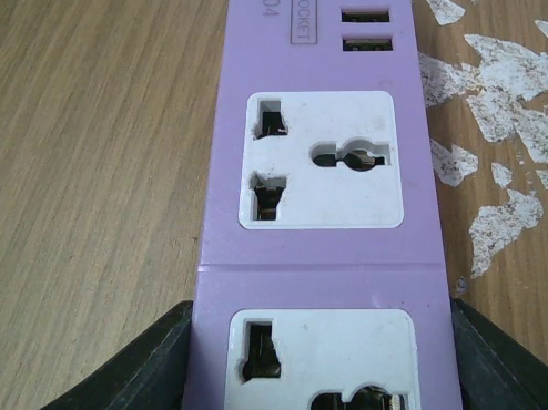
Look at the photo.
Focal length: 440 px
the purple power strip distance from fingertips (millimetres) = 65
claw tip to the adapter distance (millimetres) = 17
